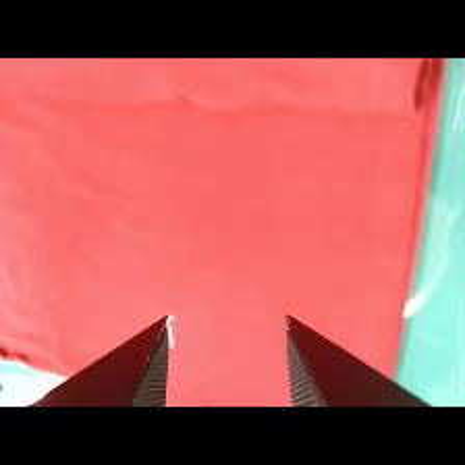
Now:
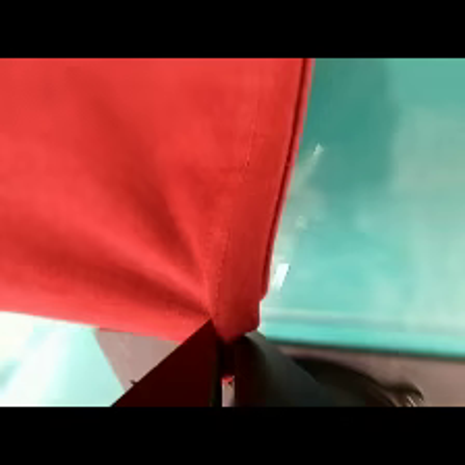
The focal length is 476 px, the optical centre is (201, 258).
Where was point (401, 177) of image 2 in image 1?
out of view
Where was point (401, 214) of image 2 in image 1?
out of view
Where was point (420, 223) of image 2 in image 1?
out of view
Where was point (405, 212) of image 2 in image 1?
out of view
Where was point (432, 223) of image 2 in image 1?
out of view
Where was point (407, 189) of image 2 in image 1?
out of view
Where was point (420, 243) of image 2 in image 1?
out of view
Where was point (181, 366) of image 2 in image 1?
on the gripper
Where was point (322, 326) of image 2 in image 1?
out of view
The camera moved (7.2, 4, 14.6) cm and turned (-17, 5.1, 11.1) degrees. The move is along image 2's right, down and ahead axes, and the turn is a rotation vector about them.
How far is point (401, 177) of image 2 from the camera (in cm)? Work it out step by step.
Match in image 1: out of view, so can't triangulate
Depth: about 21.9 cm
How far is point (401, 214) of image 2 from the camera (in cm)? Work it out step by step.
Match in image 1: out of view, so can't triangulate
Depth: about 23.2 cm
